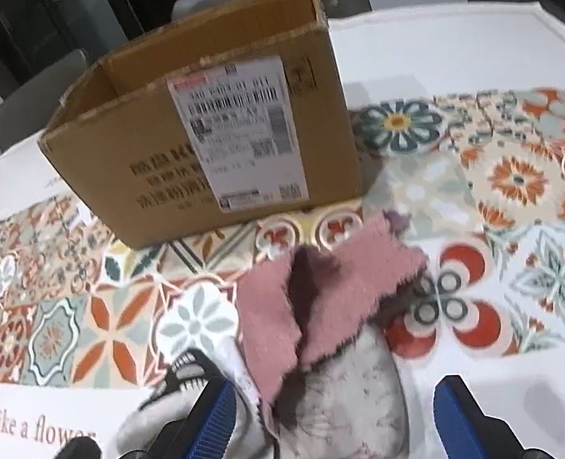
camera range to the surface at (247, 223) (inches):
13
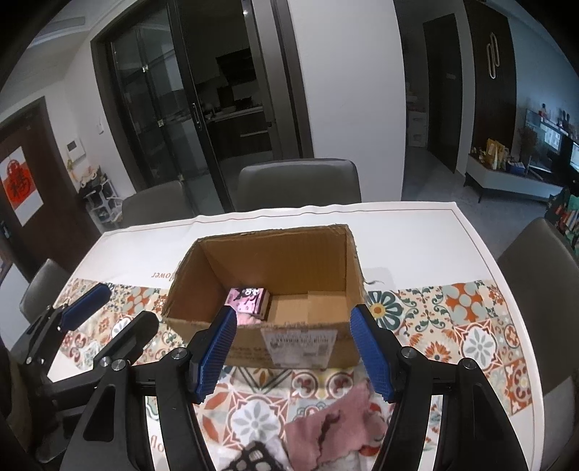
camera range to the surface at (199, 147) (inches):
56
